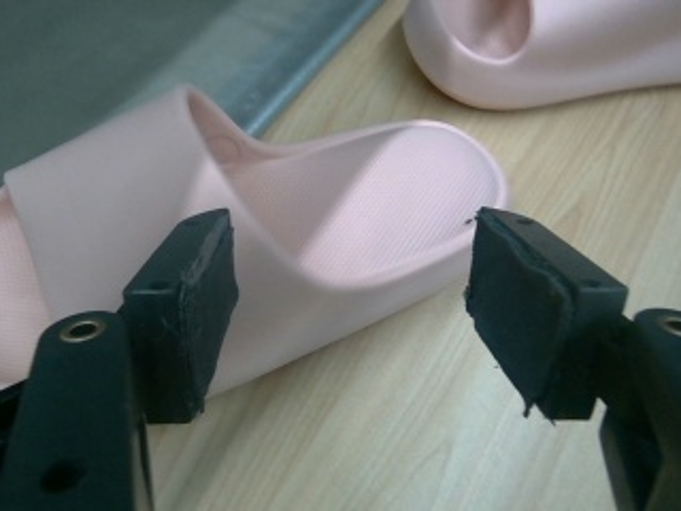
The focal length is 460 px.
What's the camera depth reading for the point at [639, 260], in centimeters? Answer in JSON.
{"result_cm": 24.0}

Between the point at [299, 341] and the point at [47, 424], which is further from where the shot was taken? Answer in JSON.
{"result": "point at [299, 341]"}

Let me know the depth of the point at [533, 77]. (Unit: centimeters) Answer in JSON.
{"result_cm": 25.7}

Let me know the depth of the point at [256, 182]. (Unit: centimeters) Answer in JSON.
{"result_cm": 22.7}

